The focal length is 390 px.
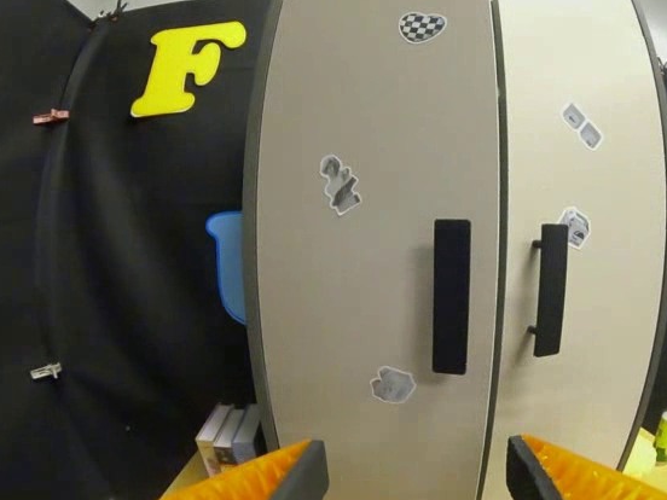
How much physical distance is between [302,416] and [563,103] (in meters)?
0.50

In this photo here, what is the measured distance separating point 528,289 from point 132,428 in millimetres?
1093

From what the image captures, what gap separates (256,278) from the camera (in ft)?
1.42

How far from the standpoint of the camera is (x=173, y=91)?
915mm

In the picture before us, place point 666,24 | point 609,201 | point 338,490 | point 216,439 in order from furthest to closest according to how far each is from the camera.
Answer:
1. point 666,24
2. point 216,439
3. point 338,490
4. point 609,201

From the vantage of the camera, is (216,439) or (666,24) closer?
(216,439)

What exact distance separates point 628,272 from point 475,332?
0.21m

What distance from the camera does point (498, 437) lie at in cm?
34.7

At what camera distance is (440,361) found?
339 millimetres

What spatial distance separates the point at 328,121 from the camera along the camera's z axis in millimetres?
387

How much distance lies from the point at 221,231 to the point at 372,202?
655 millimetres

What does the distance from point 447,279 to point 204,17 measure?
3.714ft

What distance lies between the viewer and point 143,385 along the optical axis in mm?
905

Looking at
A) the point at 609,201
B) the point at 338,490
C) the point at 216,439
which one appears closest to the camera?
the point at 609,201

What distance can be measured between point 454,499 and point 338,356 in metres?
0.25

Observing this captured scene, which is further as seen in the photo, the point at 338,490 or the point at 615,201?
the point at 338,490

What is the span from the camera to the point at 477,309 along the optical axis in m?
0.33

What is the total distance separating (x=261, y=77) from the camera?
0.42 metres

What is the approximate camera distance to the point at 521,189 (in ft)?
1.07

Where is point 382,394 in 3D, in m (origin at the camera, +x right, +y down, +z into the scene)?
(0.046, 0.173, 0.380)

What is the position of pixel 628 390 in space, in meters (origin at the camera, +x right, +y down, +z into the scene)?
(0.377, 0.214, 0.364)

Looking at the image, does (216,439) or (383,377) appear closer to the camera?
(383,377)

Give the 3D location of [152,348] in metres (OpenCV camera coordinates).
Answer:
(-0.492, 0.282, 0.916)
